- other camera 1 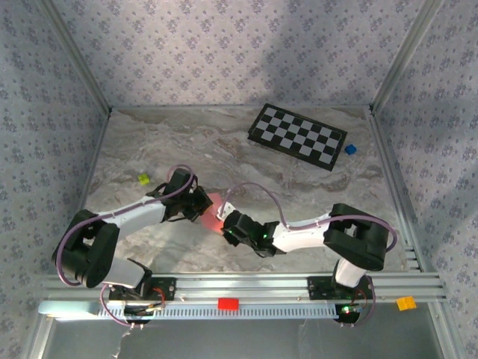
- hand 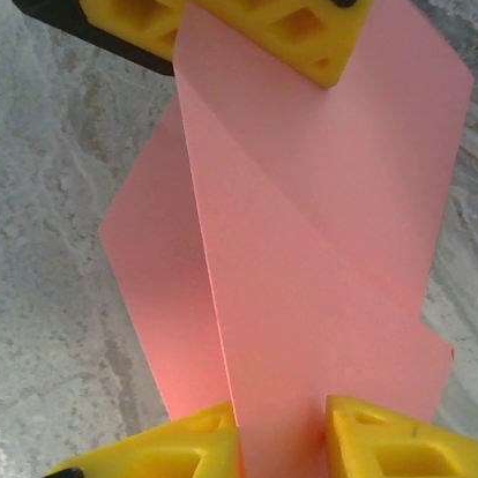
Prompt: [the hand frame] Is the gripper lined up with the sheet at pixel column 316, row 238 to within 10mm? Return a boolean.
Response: False

